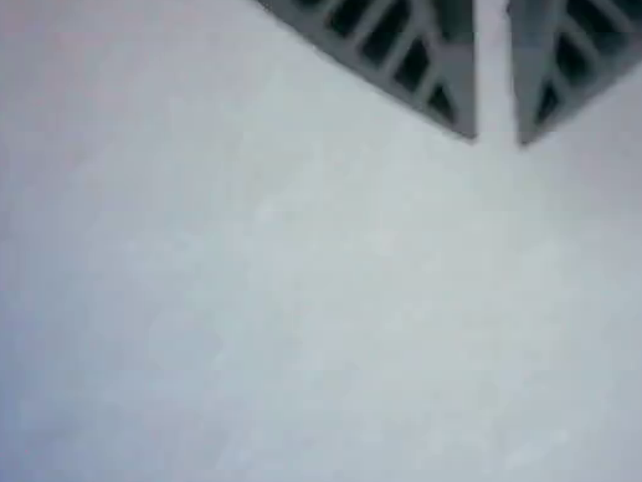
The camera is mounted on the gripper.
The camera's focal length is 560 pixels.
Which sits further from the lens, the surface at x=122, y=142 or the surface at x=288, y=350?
Between the surface at x=288, y=350 and the surface at x=122, y=142, the object deeper in the scene is the surface at x=122, y=142.

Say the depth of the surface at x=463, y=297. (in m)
The surface at x=463, y=297 lies at roughly 0.171 m from the camera.

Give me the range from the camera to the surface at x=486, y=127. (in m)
In camera coordinates, the surface at x=486, y=127 has a depth of 0.191 m.

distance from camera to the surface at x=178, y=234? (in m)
Seen from the camera, the surface at x=178, y=234 lies at a depth of 0.183 m.

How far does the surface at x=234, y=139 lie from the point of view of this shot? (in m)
The estimated depth of the surface at x=234, y=139 from the camera is 0.194 m.

